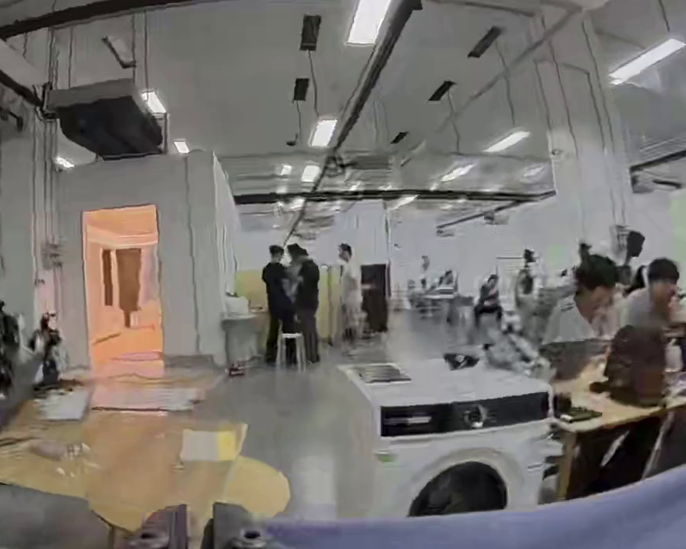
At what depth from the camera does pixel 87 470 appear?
87.3 cm

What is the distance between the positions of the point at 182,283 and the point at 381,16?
13.545 ft

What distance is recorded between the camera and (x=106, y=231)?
18.479 ft

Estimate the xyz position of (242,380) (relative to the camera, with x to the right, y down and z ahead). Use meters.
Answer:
(-1.183, 1.294, 5.190)

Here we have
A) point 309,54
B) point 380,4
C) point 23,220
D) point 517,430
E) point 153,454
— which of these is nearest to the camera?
point 153,454

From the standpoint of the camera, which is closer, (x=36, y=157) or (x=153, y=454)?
(x=153, y=454)

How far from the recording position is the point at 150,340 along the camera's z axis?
5.746 meters

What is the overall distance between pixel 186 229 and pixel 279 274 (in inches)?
55.95

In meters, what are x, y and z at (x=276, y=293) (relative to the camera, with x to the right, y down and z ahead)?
(-0.914, 0.263, 6.107)

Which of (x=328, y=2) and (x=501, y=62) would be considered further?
(x=501, y=62)

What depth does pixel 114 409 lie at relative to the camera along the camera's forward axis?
3655mm

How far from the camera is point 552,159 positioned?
6.612m

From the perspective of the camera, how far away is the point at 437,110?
9.107m

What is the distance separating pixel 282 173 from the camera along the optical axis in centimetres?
815.7

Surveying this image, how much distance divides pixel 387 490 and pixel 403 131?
851.1 centimetres

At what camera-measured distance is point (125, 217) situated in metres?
5.681

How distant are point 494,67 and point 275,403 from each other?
23.191 ft

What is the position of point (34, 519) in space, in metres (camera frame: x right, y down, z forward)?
(-1.562, 1.339, 1.710)

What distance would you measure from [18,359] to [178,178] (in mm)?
3979

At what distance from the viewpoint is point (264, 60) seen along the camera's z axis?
715.2 centimetres

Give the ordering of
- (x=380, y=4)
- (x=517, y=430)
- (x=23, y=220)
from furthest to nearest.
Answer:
1. (x=23, y=220)
2. (x=380, y=4)
3. (x=517, y=430)

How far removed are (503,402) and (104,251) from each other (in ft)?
19.096

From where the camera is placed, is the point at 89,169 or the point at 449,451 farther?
the point at 89,169
